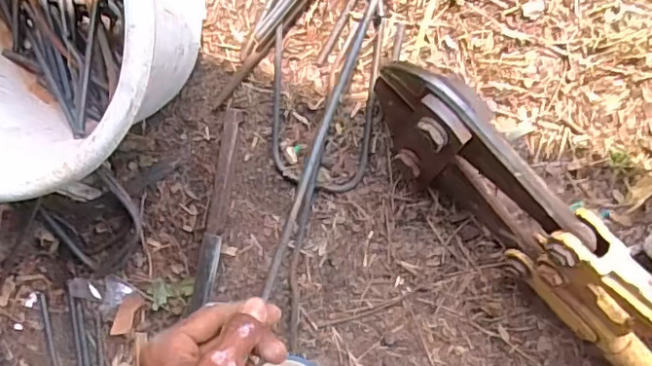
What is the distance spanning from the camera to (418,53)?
506 millimetres

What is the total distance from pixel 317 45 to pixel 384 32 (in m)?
0.062

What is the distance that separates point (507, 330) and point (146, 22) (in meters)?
0.399

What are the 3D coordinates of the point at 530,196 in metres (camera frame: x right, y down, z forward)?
(0.146, 0.009, 0.413)

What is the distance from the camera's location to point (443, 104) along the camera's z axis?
1.362 feet

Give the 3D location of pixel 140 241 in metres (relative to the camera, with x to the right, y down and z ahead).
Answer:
(-0.184, 0.058, 0.573)

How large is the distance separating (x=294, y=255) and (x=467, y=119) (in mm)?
218

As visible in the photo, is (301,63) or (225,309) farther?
(301,63)

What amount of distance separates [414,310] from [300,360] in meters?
0.118

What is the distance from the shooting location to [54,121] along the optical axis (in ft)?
1.675

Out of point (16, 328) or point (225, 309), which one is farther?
point (16, 328)

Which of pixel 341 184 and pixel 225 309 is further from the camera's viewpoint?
pixel 341 184

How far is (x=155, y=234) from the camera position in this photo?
57.4 centimetres

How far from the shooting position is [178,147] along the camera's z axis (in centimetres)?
55.6

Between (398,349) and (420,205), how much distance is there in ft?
0.455

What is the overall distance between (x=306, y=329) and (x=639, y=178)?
0.326m

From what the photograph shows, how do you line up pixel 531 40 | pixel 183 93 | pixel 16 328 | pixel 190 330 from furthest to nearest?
pixel 16 328 > pixel 183 93 > pixel 531 40 > pixel 190 330

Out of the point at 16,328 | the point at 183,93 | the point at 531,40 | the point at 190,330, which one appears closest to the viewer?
the point at 190,330

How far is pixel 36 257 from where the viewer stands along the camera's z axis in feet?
1.945

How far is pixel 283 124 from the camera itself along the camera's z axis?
536 millimetres

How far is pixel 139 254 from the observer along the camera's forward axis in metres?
0.577

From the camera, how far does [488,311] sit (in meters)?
0.526

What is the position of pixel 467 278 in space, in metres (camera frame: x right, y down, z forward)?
(0.129, 0.088, 0.529)
